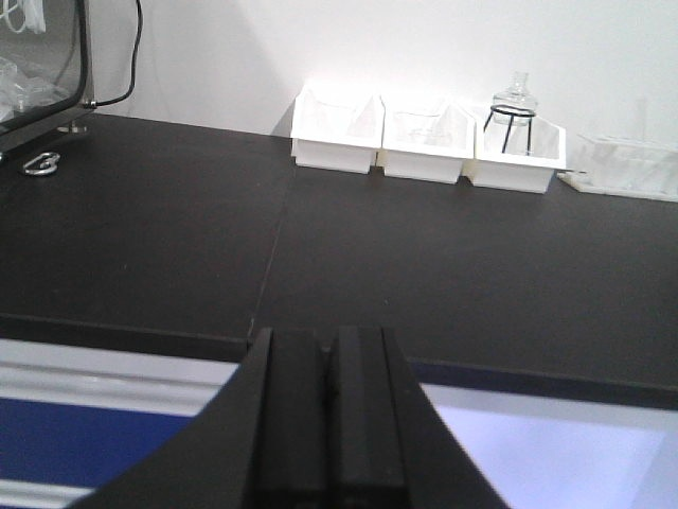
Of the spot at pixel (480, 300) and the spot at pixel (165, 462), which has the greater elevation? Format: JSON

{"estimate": "spot at pixel (165, 462)"}

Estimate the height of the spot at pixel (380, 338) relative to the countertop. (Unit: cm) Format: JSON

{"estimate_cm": 20.2}

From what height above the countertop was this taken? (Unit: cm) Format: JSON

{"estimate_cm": 26.6}

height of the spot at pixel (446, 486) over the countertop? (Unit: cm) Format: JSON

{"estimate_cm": 20.9}

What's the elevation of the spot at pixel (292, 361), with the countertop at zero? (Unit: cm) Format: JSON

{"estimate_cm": 19.9}

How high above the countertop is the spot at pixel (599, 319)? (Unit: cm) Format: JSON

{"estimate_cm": 0.0}

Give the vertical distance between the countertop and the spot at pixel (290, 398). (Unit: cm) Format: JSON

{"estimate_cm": 20.0}

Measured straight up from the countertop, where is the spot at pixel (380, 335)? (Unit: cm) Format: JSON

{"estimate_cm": 20.2}

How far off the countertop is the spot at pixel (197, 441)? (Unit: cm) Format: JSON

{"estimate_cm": 20.5}

